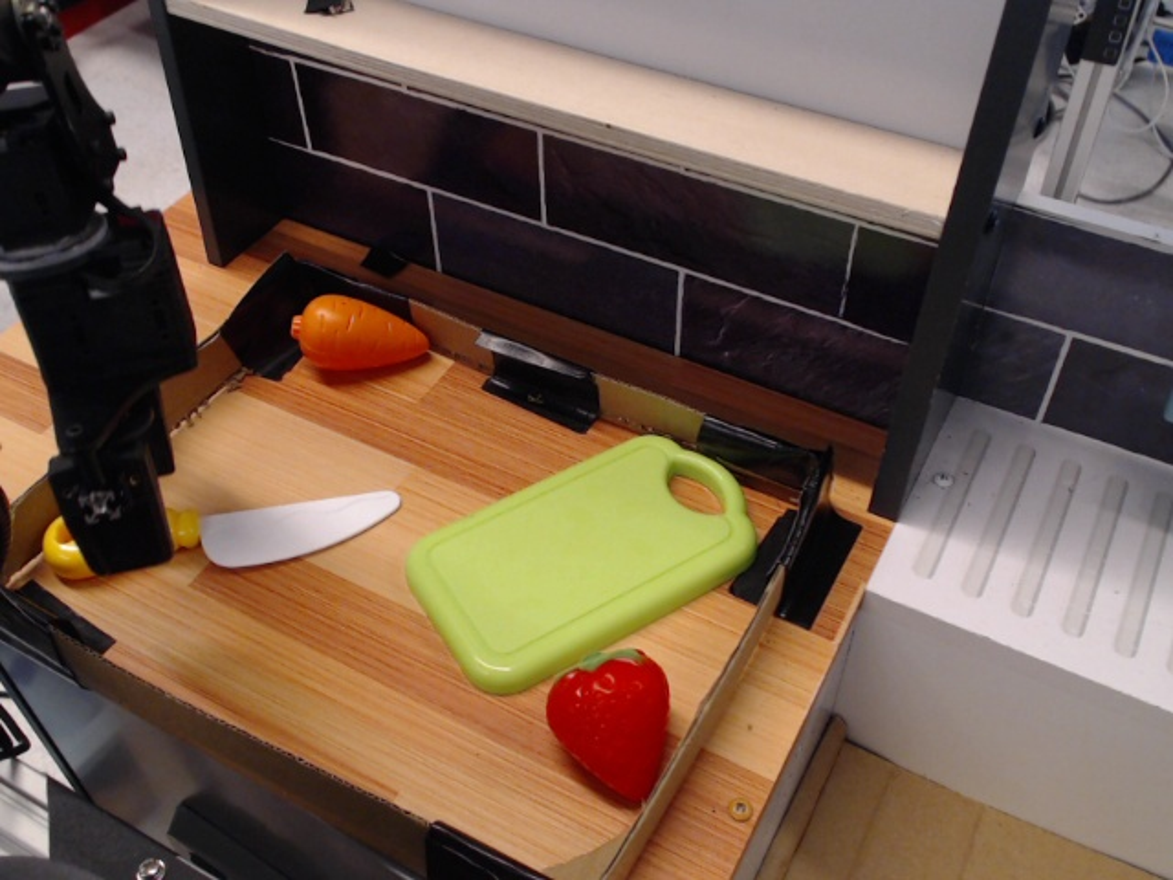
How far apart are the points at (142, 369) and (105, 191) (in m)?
0.056
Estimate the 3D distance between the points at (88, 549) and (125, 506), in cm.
2.1
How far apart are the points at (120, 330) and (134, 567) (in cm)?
8.2
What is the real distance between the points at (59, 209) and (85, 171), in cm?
1.4
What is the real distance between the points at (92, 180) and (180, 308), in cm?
4.5
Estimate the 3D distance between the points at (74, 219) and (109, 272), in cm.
1.8
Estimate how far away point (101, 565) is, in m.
0.366
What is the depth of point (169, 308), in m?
0.350
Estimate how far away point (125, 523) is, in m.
0.366
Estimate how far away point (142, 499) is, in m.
0.353
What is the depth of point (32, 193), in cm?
32.2
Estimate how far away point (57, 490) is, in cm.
34.2
